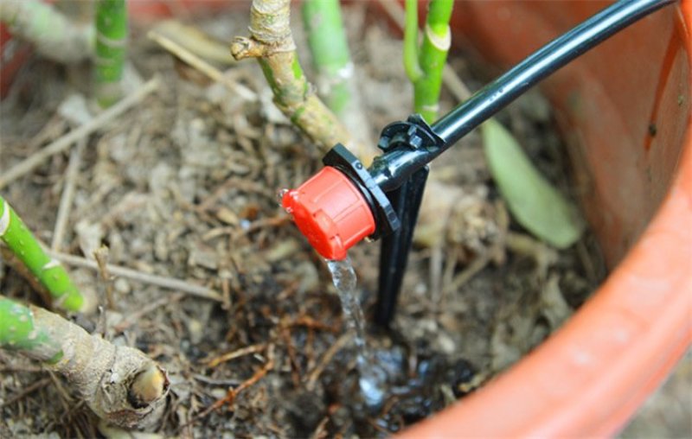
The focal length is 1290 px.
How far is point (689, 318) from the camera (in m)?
0.282
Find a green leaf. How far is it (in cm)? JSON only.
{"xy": [529, 190], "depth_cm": 41.4}
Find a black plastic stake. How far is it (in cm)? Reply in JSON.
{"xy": [398, 245], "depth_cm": 34.9}
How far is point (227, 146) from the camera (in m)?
0.403
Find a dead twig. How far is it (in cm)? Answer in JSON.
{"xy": [141, 276], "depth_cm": 37.3}
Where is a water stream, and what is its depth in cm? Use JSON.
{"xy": [356, 325], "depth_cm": 36.5}
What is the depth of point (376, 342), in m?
0.388
